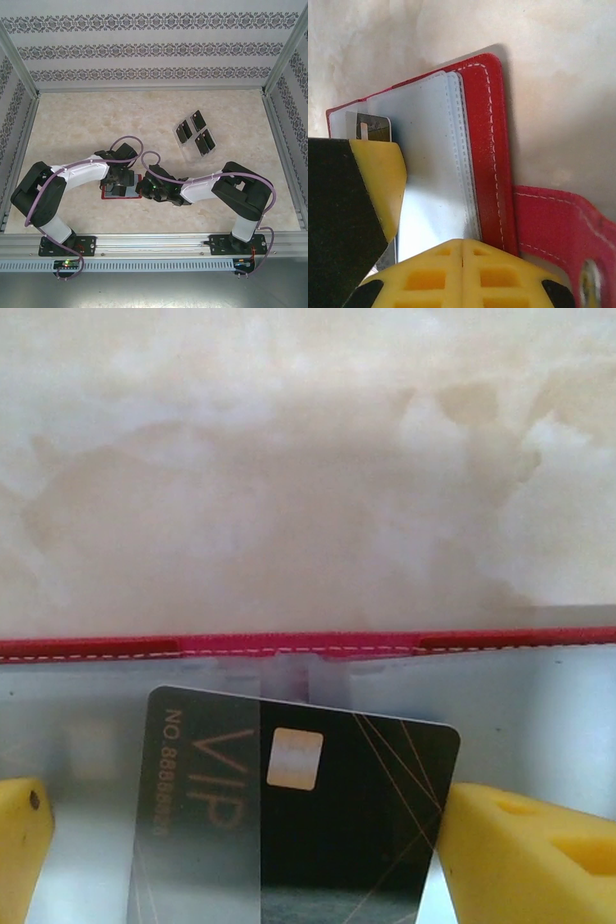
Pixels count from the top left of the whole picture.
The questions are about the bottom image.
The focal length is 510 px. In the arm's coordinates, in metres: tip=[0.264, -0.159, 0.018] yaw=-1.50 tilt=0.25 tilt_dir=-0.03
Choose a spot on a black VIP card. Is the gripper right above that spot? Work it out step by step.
Black VIP card: pixel (348, 823)
Spot straight below the gripper: (241, 804)
Offset right in the picture ≈ 0.019 m
Offset up in the picture ≈ 0.000 m
Picture right, in the arm's axes = (cos(yaw), sin(yaw)) = (cos(-1.50), sin(-1.50)) = (0.071, -0.997)
Picture up, in the arm's axes = (-sin(yaw), cos(yaw)) = (0.997, 0.071)
Move = offset right × picture right + offset up × picture up = 0.019 × (0.071, -0.997) + 0.000 × (0.997, 0.071) = (0.001, -0.019) m
New position = tip + move = (0.264, -0.159) + (0.001, -0.019) = (0.265, -0.178) m
Length of the move = √(0.001² + (-0.019)²) = 0.019 m
Lined up (within 0.02 m)? 0.019 < 0.02, so yes
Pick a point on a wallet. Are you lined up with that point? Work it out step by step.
Wallet: pixel (28, 656)
Spot straight below the gripper: (241, 804)
Offset right in the picture ≈ -0.040 m
Offset up in the picture ≈ 0.027 m
Picture right, in the arm's axes = (cos(yaw), sin(yaw)) = (cos(-1.50), sin(-1.50)) = (0.071, -0.997)
Picture up, in the arm's axes = (-sin(yaw), cos(yaw)) = (0.997, 0.071)
Move = offset right × picture right + offset up × picture up = -0.040 × (0.071, -0.997) + 0.027 × (0.997, 0.071) = (0.024, 0.042) m
New position = tip + move = (0.264, -0.159) + (0.024, 0.042) = (0.288, -0.117) m
Length of the move = √(0.024² + 0.042²) = 0.048 m
Lined up (within 0.02 m)? 0.048 ≥ 0.02, so no
